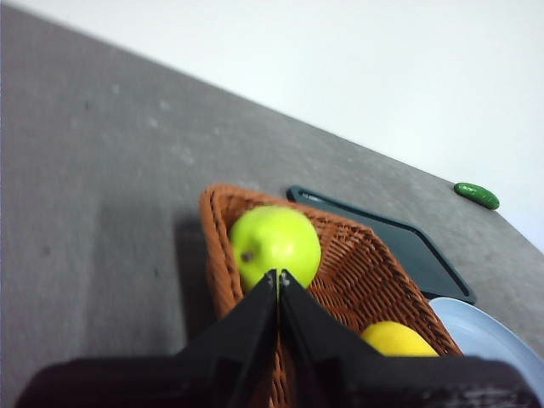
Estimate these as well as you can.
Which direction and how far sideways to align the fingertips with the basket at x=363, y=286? right: 8.0 cm
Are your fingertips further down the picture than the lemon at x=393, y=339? no
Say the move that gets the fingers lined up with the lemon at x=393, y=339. right: 7.9 cm, then down: 10.8 cm
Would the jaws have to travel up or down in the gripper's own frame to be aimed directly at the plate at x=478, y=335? down
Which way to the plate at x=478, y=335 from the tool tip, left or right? right
